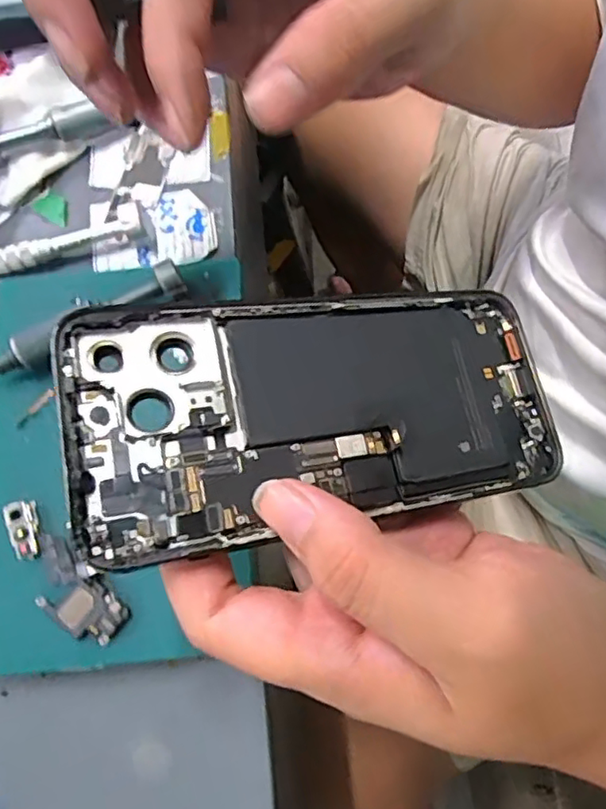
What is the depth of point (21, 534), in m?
0.23
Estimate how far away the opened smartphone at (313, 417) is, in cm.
20.0
